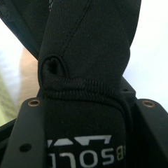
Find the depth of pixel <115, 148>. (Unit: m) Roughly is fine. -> About 0.06 m.
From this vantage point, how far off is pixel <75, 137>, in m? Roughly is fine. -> Somewhere near 0.06 m.
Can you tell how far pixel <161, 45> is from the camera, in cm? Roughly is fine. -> Depth: 28 cm.
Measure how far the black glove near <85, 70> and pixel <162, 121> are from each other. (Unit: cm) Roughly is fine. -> About 4 cm, straight-line.
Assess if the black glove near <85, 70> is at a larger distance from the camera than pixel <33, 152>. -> Yep
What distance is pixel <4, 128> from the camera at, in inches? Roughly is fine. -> The depth is 3 in.
